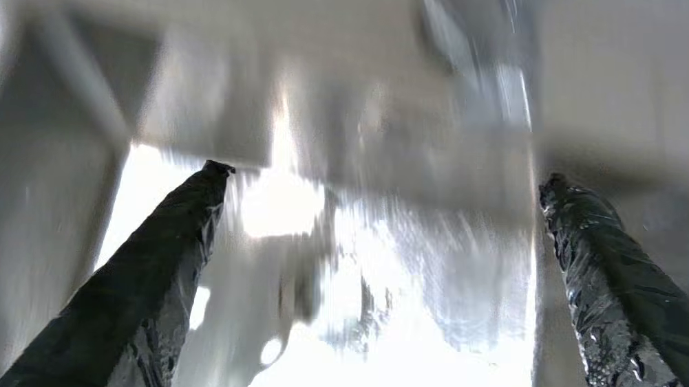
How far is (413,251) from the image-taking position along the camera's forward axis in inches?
18.92

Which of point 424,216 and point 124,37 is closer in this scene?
point 124,37

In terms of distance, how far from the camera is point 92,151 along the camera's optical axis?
0.374 meters

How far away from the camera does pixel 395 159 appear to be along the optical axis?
405 mm

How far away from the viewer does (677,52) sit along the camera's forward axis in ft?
1.125

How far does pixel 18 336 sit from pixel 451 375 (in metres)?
0.386

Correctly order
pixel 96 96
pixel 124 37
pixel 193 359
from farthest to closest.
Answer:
pixel 193 359, pixel 96 96, pixel 124 37

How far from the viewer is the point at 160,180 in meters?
0.424

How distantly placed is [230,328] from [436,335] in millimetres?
210

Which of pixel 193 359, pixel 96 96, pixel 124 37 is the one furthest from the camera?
pixel 193 359

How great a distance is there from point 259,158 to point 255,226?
0.069 metres

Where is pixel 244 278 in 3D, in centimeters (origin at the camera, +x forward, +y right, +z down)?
(43.3, -9.8, 8.3)

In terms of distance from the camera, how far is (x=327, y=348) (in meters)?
0.440

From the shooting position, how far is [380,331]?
45.5cm

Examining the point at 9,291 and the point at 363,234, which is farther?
the point at 363,234

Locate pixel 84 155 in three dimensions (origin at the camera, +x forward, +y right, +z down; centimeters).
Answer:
(36.4, -21.1, -3.1)

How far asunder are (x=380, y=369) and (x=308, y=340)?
0.080 meters

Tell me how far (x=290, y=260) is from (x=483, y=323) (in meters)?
0.219

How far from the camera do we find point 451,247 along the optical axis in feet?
1.615

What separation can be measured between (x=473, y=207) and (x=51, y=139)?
15.13 inches

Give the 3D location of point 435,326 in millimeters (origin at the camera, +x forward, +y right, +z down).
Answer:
(469, 95, 141)

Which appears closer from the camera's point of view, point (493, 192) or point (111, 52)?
point (111, 52)

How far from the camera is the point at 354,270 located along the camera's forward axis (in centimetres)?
46.2
